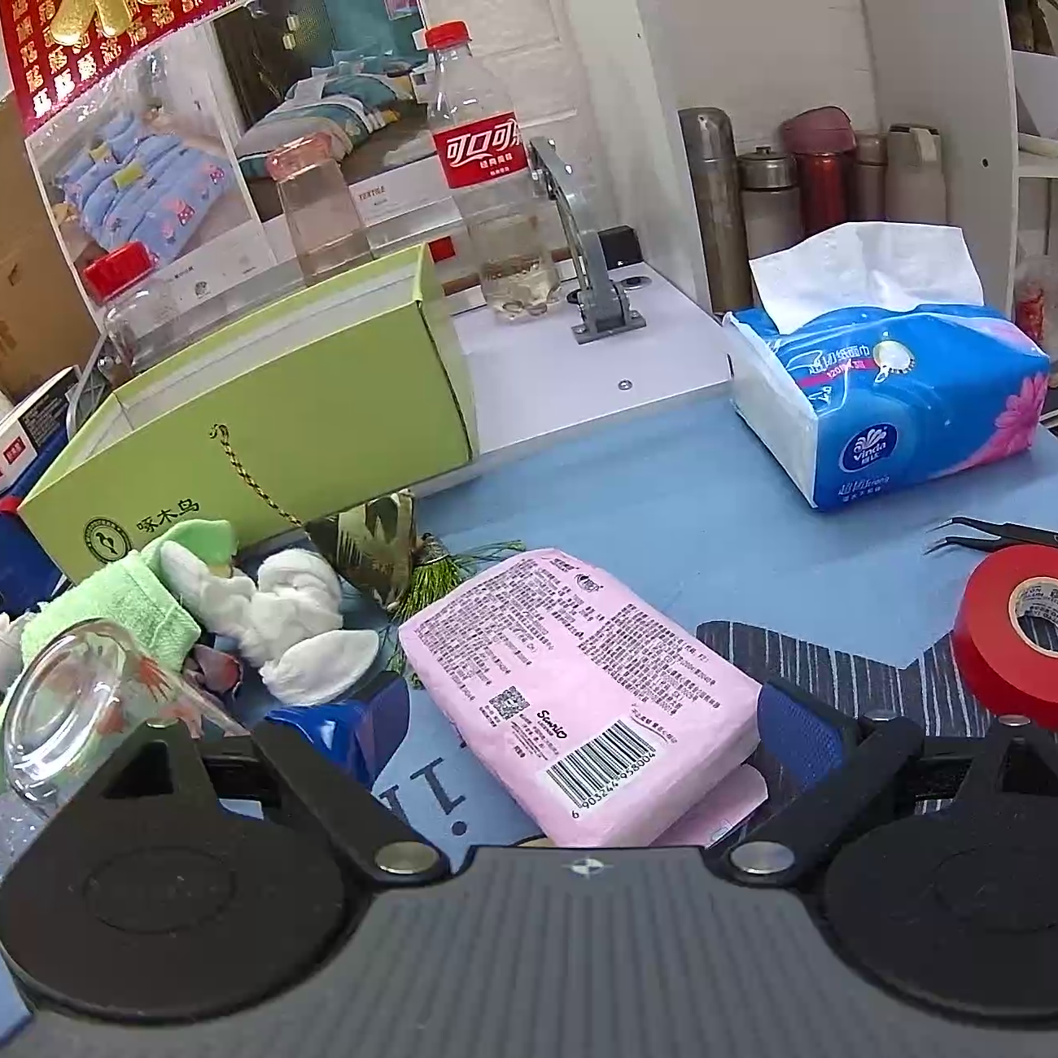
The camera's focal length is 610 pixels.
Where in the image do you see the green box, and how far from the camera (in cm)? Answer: column 269, row 440, 26.9 centimeters
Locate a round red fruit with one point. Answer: I can't find the round red fruit in this picture.
